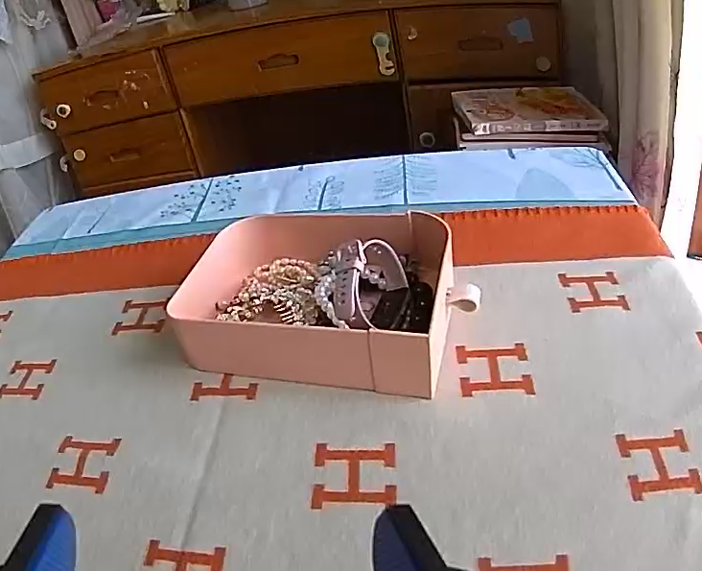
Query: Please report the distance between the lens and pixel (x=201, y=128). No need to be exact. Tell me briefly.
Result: Somewhere near 52 inches.
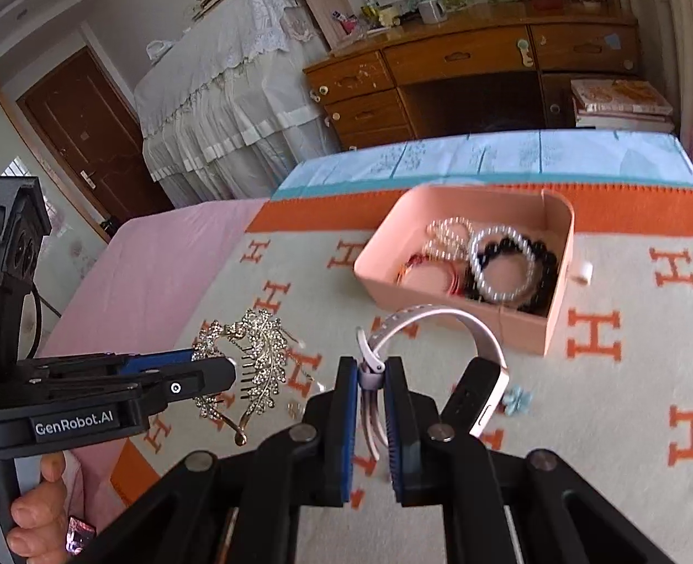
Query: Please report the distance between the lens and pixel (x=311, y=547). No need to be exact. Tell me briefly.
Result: Somewhere near 8 inches.
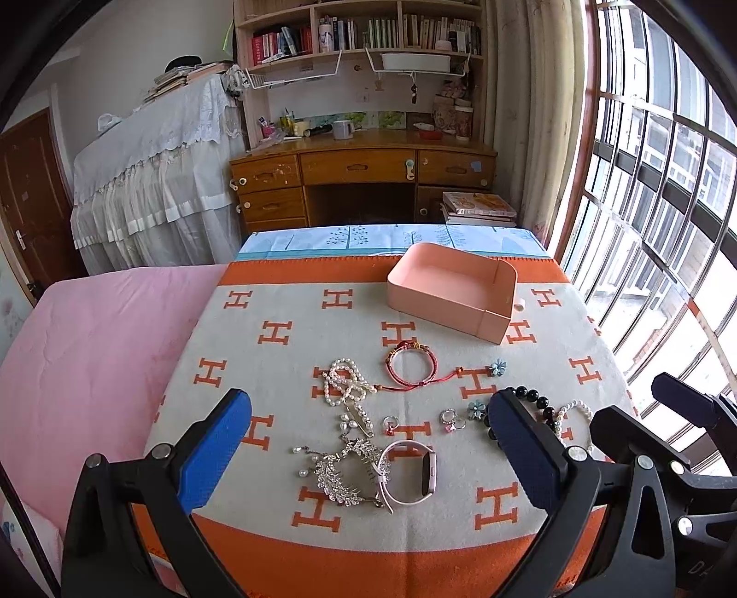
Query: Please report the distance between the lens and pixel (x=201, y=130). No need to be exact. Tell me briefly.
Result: Somewhere near 38 inches.
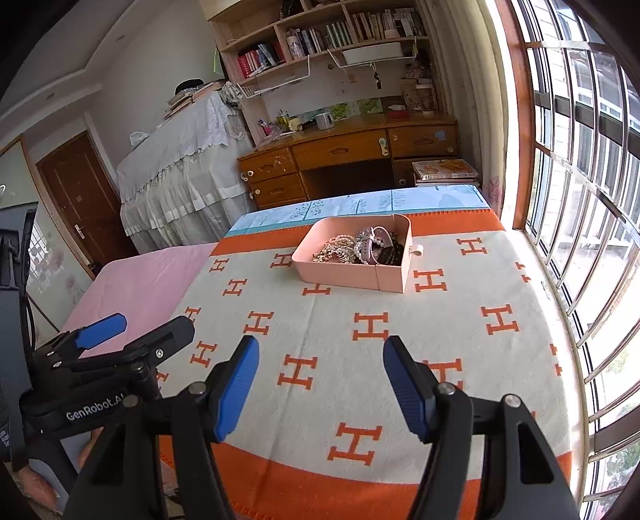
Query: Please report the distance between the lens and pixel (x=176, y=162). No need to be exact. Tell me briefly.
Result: Somewhere near 52 inches.
